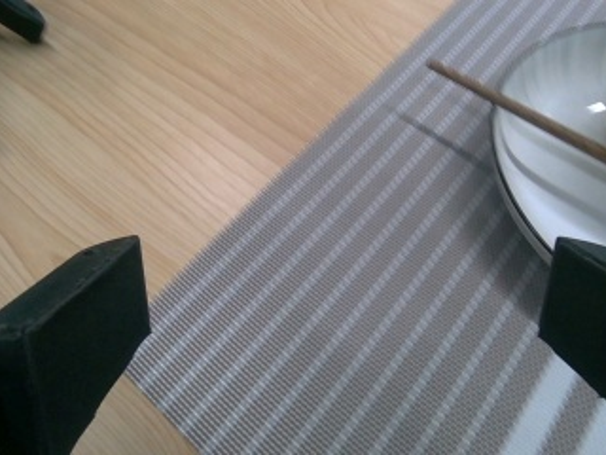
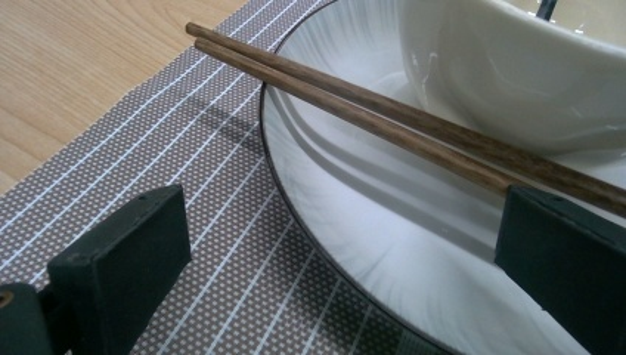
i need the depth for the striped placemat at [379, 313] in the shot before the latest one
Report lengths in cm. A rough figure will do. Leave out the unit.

18

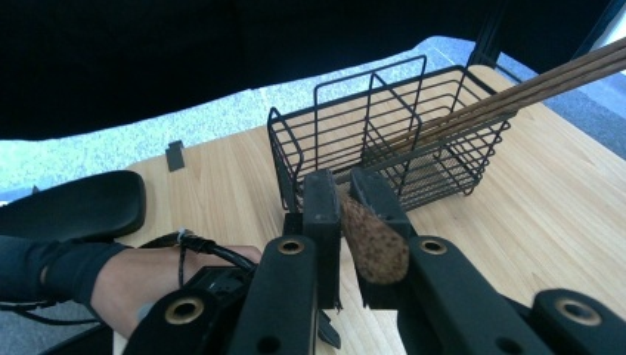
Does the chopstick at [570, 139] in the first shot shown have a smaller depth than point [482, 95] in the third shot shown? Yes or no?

yes

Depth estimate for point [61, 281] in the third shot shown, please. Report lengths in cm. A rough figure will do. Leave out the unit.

24

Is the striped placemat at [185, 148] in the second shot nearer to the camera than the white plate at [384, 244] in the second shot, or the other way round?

white plate

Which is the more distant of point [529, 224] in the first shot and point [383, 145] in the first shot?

point [383, 145] in the first shot

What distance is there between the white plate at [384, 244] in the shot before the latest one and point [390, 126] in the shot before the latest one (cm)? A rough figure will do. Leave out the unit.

4

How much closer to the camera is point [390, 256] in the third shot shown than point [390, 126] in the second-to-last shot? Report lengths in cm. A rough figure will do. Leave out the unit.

3

